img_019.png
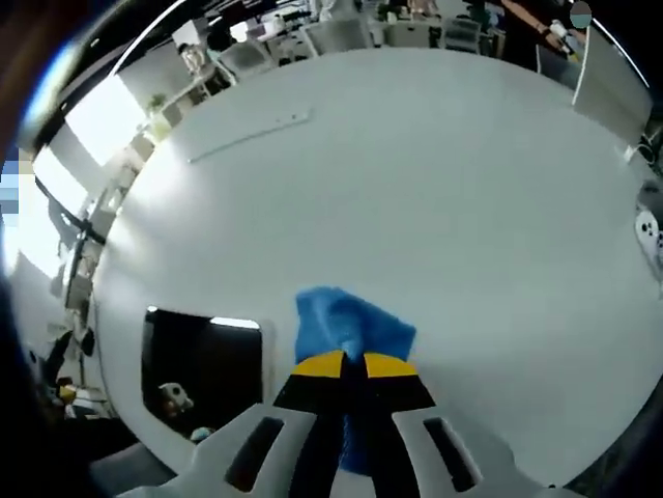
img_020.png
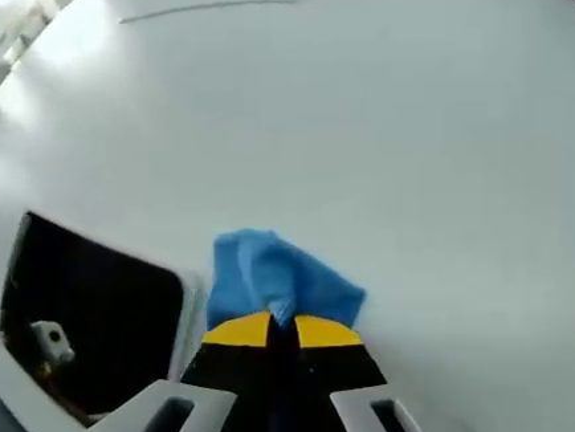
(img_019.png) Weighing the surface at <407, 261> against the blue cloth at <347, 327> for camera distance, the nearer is the blue cloth at <347, 327>.
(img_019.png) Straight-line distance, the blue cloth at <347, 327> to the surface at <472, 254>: 13.7 centimeters.
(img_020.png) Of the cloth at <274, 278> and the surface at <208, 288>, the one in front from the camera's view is the cloth at <274, 278>.
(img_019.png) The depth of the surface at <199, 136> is 45.1 centimeters.
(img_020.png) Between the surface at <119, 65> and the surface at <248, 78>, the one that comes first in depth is the surface at <248, 78>.
